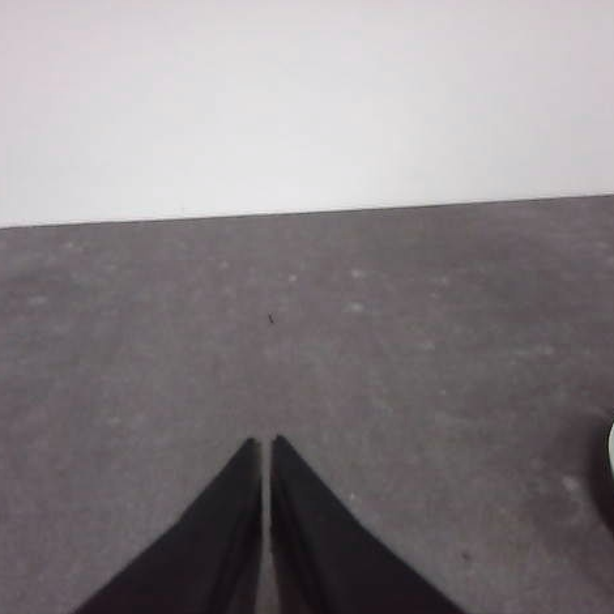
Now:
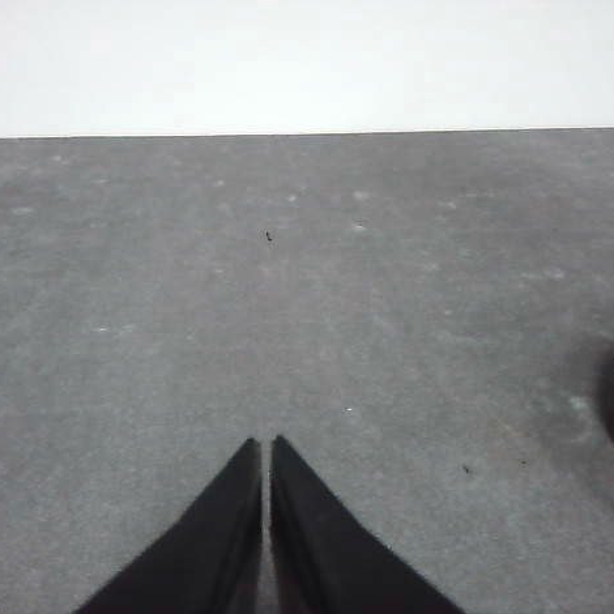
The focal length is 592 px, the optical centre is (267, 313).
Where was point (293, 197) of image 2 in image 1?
[293, 278]
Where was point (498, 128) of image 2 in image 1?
[487, 201]
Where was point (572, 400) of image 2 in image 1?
[565, 481]
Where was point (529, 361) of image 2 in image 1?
[523, 441]
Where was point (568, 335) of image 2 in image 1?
[560, 413]
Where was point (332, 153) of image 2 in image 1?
[329, 231]
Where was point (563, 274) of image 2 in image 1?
[553, 351]
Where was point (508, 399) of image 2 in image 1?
[504, 481]
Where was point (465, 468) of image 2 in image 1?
[464, 555]
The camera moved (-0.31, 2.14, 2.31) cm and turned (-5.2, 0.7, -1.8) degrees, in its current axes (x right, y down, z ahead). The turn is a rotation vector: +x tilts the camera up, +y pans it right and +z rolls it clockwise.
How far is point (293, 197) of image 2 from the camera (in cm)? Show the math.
In image 1: (293, 278)
Lens distortion: small
Corrected for the turn = (293, 278) rotated by (5.2, -0.7, 1.8) degrees = (288, 224)
Parallax in y = 224 - 197 = 27 px
Pixels from centre = 224 - 313 = -89 px
Depth = (focal length * move down - pixels from centre * move ahead) / parallax = (592 * 2.14 - (-89) * 2.31) / 27 = (1266.88 - (-205.59)) / 27 = 1472.47 / 27 = 54.5 cm
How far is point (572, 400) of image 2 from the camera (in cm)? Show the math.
In image 1: (565, 481)
Lens distortion: small
Corrected for the turn = (565, 481) rotated by (5.2, -0.7, 1.8) degrees = (545, 432)
Parallax in y = 432 - 400 = 32 px
Pixels from centre = 432 - 313 = 119 px
Depth = (focal length * move down - pixels from centre * move ahead) / parallax = (592 * 2.14 - 119 * 2.31) / 32 = (1266.88 - 274.89) / 32 = 991.99 / 32 = 31.0 cm
